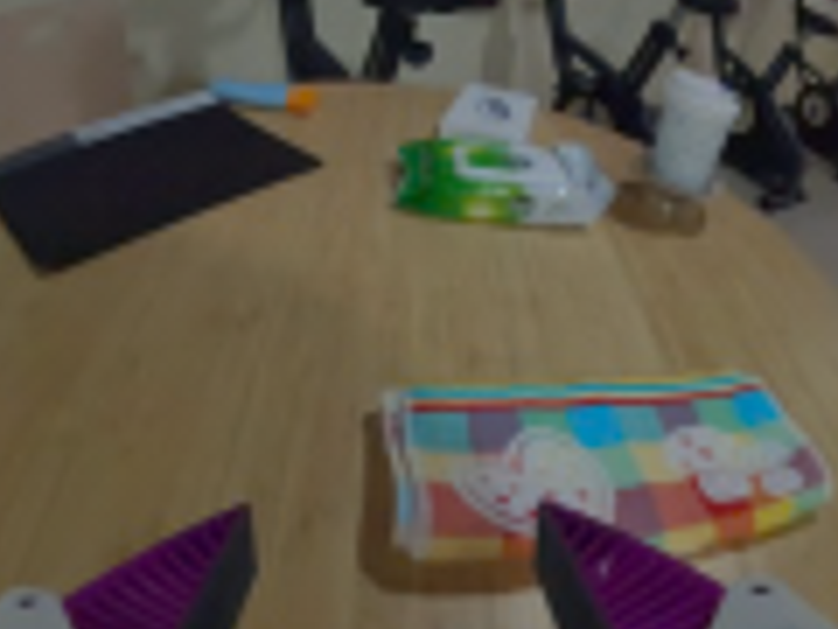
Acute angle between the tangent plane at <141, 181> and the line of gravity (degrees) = 85
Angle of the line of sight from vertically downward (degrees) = 52
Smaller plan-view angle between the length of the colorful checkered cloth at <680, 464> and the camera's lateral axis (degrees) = 5
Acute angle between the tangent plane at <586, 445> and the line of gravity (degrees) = 88
